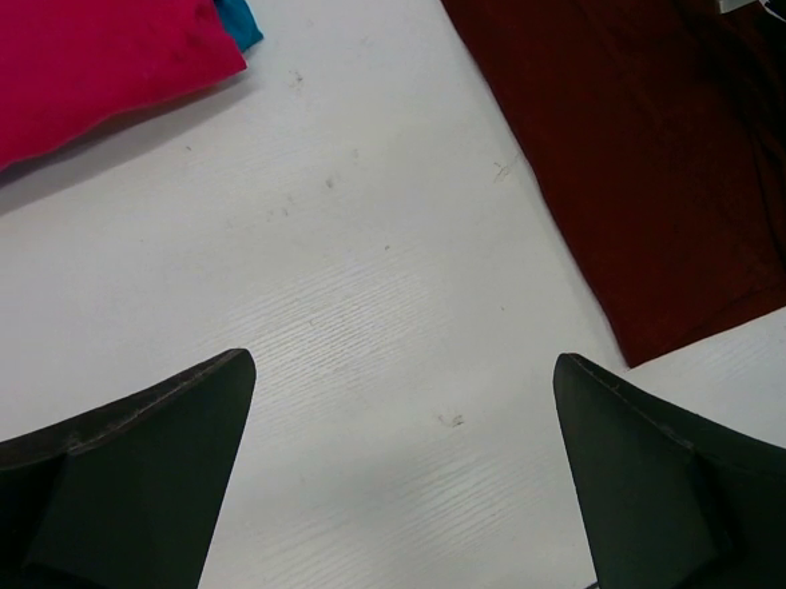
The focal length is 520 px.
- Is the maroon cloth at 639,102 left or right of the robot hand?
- From what I can see, right.
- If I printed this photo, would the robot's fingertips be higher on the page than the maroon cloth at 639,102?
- No.
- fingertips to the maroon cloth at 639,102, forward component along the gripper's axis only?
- Looks like 30.6 cm.
